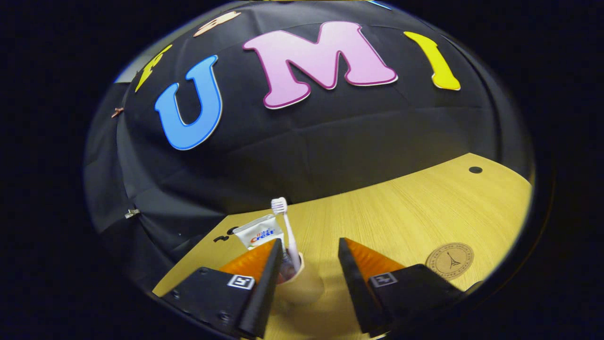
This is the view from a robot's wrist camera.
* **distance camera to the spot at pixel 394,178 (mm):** 436
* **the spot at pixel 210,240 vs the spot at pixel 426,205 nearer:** spot at pixel 426,205
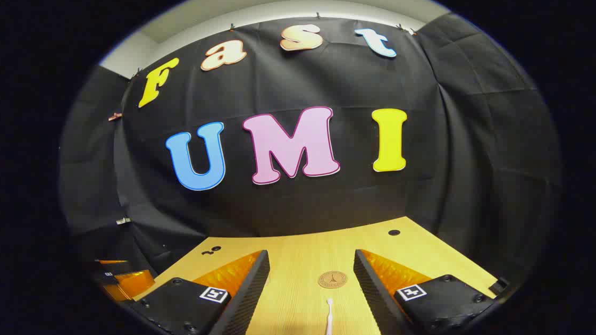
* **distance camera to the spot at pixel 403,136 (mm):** 635
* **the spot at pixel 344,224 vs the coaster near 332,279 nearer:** coaster near 332,279
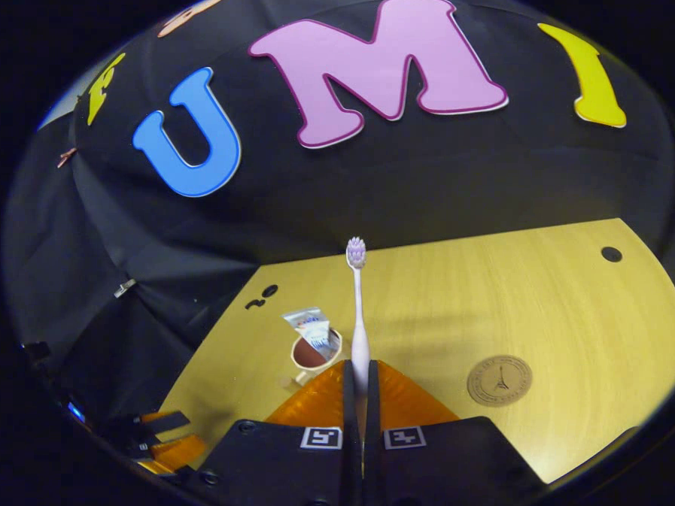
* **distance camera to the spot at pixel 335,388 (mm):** 99
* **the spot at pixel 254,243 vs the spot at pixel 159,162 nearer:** spot at pixel 159,162
